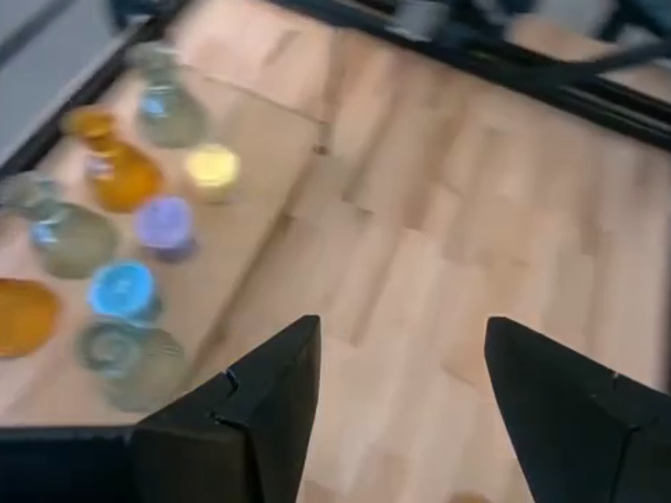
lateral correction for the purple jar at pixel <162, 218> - left
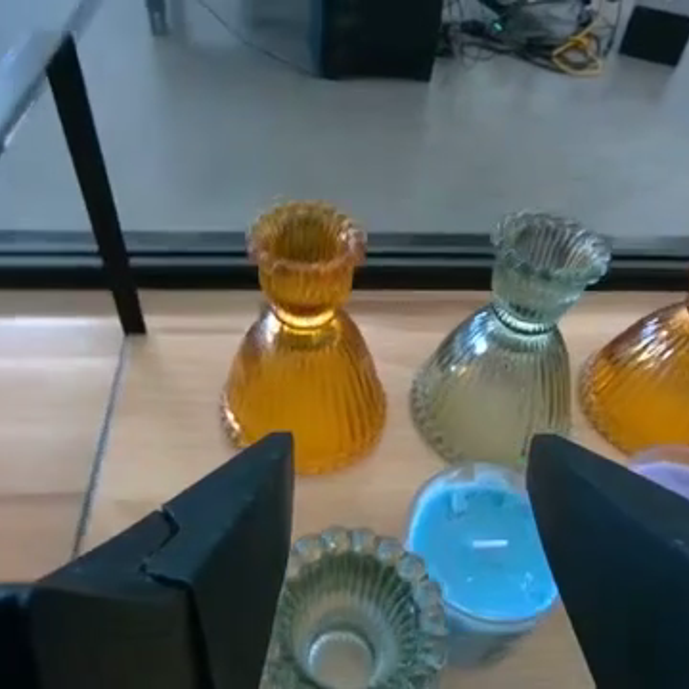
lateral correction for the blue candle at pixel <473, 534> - right
